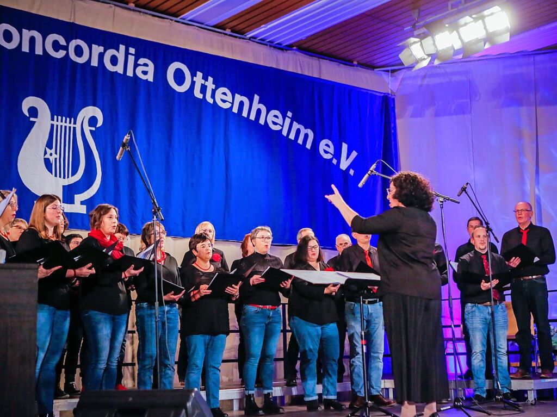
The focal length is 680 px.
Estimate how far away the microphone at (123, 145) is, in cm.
499.2
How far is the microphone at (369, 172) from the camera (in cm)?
569.1
